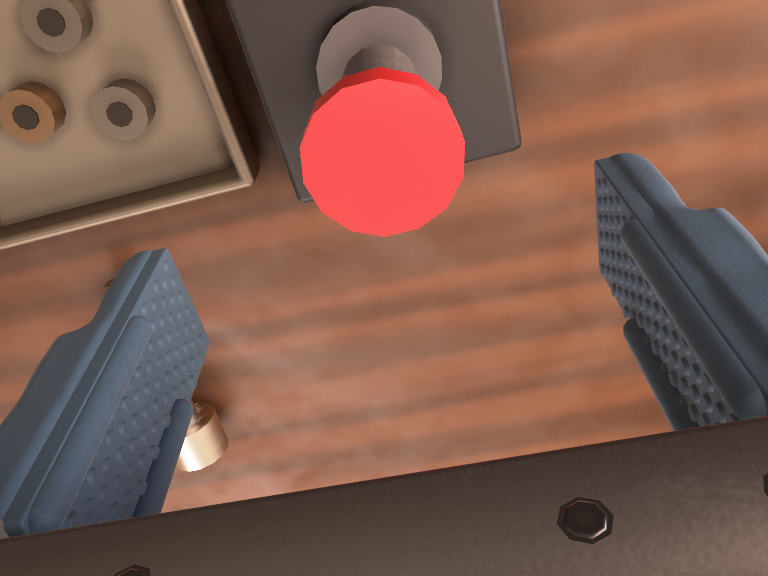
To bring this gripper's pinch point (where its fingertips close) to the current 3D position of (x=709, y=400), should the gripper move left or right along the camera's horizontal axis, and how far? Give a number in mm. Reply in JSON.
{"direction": "right", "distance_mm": 47}

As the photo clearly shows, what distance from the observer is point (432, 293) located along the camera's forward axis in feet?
1.295

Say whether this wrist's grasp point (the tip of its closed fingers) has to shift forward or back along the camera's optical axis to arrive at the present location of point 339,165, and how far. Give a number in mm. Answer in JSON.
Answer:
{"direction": "forward", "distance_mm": 39}

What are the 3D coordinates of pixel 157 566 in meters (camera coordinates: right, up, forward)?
(-0.022, -0.027, 0.065)

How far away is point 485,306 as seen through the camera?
0.400m

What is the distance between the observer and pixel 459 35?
11.04 inches

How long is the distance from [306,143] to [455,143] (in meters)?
0.042

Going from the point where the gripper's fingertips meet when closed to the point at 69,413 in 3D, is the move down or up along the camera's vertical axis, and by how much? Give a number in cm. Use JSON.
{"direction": "down", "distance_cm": 2.7}

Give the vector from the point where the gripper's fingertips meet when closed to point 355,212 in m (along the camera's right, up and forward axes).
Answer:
(-0.009, 0.016, 0.047)

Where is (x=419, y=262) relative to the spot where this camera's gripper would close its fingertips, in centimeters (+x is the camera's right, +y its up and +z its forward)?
(2.0, 0.8, 23.0)

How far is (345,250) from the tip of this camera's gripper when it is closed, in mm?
226

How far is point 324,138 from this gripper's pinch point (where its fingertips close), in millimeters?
52

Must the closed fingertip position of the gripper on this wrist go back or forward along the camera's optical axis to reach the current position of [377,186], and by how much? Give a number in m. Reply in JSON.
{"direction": "forward", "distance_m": 0.042}

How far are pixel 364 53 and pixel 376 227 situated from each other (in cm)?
8.1

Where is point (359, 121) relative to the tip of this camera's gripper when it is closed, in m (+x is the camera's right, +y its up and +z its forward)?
(-0.007, 0.039, 0.032)

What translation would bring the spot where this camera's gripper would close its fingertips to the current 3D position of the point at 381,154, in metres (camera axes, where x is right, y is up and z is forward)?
(-0.001, 0.031, 0.037)

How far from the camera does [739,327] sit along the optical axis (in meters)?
0.089

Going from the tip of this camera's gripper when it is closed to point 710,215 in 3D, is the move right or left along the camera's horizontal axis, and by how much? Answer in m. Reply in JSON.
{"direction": "right", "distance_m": 0.054}

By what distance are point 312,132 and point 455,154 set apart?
0.041 m

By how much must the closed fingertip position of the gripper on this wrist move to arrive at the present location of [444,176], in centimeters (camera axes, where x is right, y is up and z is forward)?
(1.7, 2.6, 4.1)
